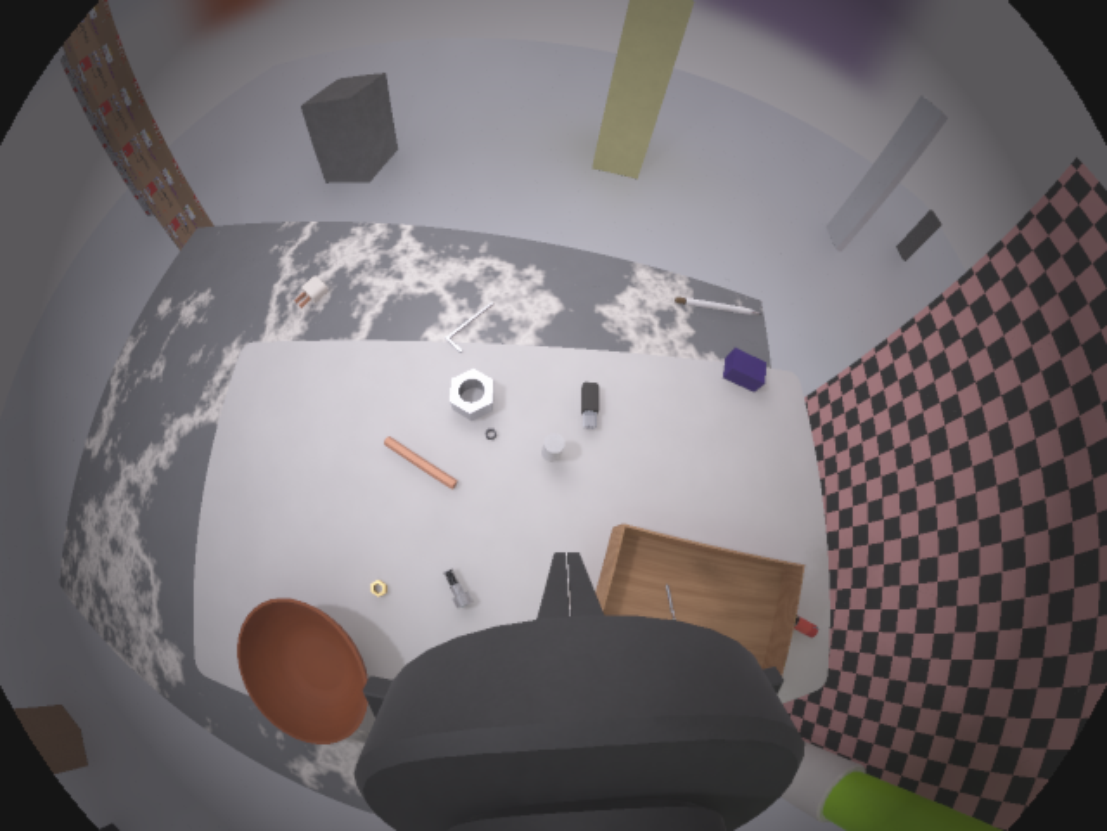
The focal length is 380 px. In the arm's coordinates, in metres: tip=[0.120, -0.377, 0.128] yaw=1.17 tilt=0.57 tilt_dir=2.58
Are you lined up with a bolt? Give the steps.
Bolt: at (457, 591)
Spot straight below the gripper: (536, 558)
Gap right in the picture ≈ -0.066 m
Gap up in the picture ≈ -0.030 m
Picture right, in the arm's axes = (cos(yaw), sin(yaw)) = (cos(1.17), sin(1.17)) = (0.390, 0.921)
Picture up, in the arm's axes = (-sin(yaw), cos(yaw)) = (-0.921, 0.390)
Move = gap right * picture right + gap up * picture up = -0.066 * (0.390, 0.921) + (-0.030) * (-0.921, 0.390) = (0.002, -0.072) m
New position = tip + move = (0.120, -0.377) + (0.002, -0.072) = (0.122, -0.449) m
Length of the move = sqrt(0.002^2 + (-0.072)^2) = 0.072 m
Lined up (within 0.02 m)? 0.072 >= 0.02, so no
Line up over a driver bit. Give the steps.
Driver bit: at (421, 463)
Spot straight below the gripper: (536, 558)
Gap right in the picture ≈ -0.104 m
Gap up in the picture ≈ 0.079 m
Picture right, in the arm's axes = (cos(yaw), sin(yaw)) = (cos(1.17), sin(1.17)) = (0.390, 0.921)
Picture up, in the arm's axes = (-sin(yaw), cos(yaw)) = (-0.921, 0.390)
Move = gap right * picture right + gap up * picture up = -0.104 * (0.390, 0.921) + 0.079 * (-0.921, 0.390) = (-0.113, -0.065) m
New position = tip + move = (0.120, -0.377) + (-0.113, -0.065) = (0.007, -0.442) m
Length of the move = sqrt((-0.113)^2 + (-0.065)^2) = 0.130 m
Lined up before moving (within 0.02 m)? 0.130 >= 0.02, so no
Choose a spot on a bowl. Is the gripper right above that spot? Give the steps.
Bowl: at (303, 670)
Spot straight below the gripper: (536, 558)
Gap right in the picture ≈ -0.214 m
Gap up in the picture ≈ -0.129 m
Picture right, in the arm's axes = (cos(yaw), sin(yaw)) = (cos(1.17), sin(1.17)) = (0.390, 0.921)
Picture up, in the arm's axes = (-sin(yaw), cos(yaw)) = (-0.921, 0.390)
Move = gap right * picture right + gap up * picture up = -0.214 * (0.390, 0.921) + (-0.129) * (-0.921, 0.390) = (0.035, -0.247) m
New position = tip + move = (0.120, -0.377) + (0.035, -0.247) = (0.155, -0.624) m
Length of the move = sqrt(0.035^2 + (-0.247)^2) = 0.249 m
Lined up (within 0.02 m)? 0.249 >= 0.02, so no
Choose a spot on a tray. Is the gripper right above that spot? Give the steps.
Tray: at (703, 589)
Spot straight below the gripper: (536, 558)
Gap right in the picture ≈ 0.154 m
Gap up in the picture ≈ -0.037 m
Picture right, in the arm's axes = (cos(yaw), sin(yaw)) = (cos(1.17), sin(1.17)) = (0.390, 0.921)
Picture up, in the arm's axes = (-sin(yaw), cos(yaw)) = (-0.921, 0.390)
Move = gap right * picture right + gap up * picture up = 0.154 * (0.390, 0.921) + (-0.037) * (-0.921, 0.390) = (0.094, 0.127) m
New position = tip + move = (0.120, -0.377) + (0.094, 0.127) = (0.214, -0.250) m
Length of the move = sqrt(0.094^2 + 0.127^2) = 0.158 m
Lined up (within 0.02 m)? 0.158 >= 0.02, so no
